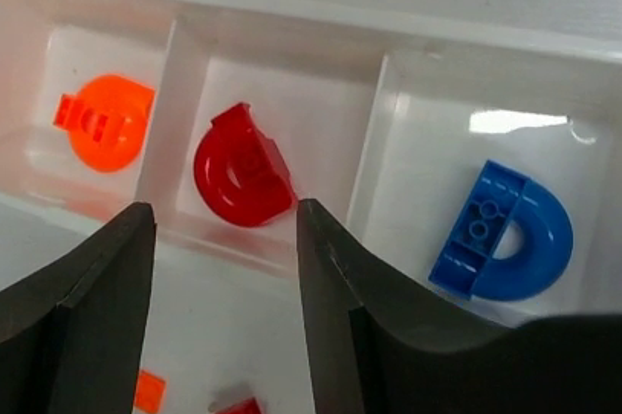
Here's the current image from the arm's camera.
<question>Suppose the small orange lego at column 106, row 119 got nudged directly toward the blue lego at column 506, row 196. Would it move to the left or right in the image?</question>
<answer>right</answer>
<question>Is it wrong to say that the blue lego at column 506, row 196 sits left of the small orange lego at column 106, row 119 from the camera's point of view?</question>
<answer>yes</answer>
